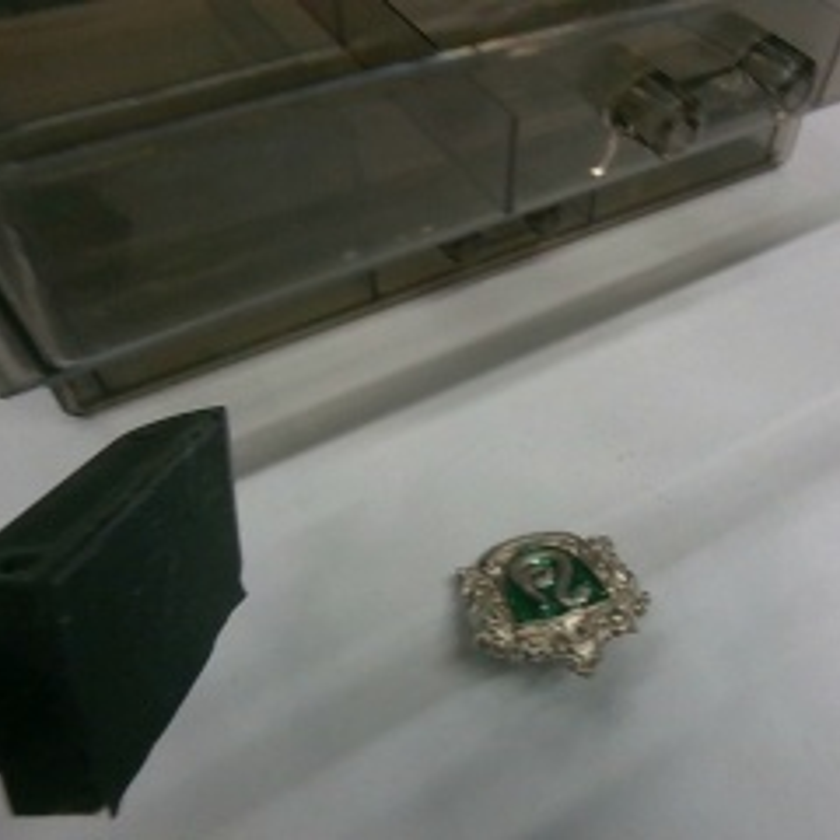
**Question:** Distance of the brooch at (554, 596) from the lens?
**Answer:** Measured from the camera, the brooch at (554, 596) is 15 cm away.

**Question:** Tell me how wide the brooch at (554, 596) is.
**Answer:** In reality, the brooch at (554, 596) is 4 cm wide.

